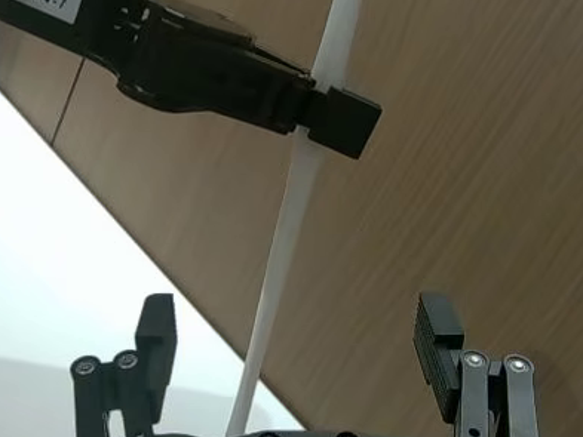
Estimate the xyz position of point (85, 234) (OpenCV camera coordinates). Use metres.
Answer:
(-0.202, 0.016, 0.562)

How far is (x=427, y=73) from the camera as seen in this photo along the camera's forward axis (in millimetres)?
410

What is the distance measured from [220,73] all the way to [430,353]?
0.306ft

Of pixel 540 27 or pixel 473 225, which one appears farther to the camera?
pixel 473 225

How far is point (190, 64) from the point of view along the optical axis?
147mm

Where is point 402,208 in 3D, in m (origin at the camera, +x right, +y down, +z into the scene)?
(0.080, -0.008, 0.428)

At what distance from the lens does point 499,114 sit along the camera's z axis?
38.5cm

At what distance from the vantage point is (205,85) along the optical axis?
152 millimetres

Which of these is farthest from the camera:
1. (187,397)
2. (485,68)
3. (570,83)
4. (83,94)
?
(83,94)

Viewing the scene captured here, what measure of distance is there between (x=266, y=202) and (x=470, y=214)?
0.572 ft

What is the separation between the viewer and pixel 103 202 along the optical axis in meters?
0.629

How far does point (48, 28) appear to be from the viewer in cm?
16.3

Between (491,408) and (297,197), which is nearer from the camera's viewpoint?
(491,408)

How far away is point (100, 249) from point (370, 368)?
27.6cm

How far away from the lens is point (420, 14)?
410mm

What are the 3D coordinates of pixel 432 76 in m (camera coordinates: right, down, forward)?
(0.098, -0.100, 0.408)

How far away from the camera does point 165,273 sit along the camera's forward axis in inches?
22.73

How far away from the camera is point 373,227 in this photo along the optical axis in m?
0.443

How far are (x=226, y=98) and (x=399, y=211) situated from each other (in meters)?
0.290

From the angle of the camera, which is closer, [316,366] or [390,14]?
[390,14]

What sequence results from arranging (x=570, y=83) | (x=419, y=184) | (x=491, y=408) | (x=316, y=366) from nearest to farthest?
1. (x=491, y=408)
2. (x=570, y=83)
3. (x=419, y=184)
4. (x=316, y=366)

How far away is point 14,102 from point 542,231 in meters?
0.628

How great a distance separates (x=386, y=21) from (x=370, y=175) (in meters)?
0.114
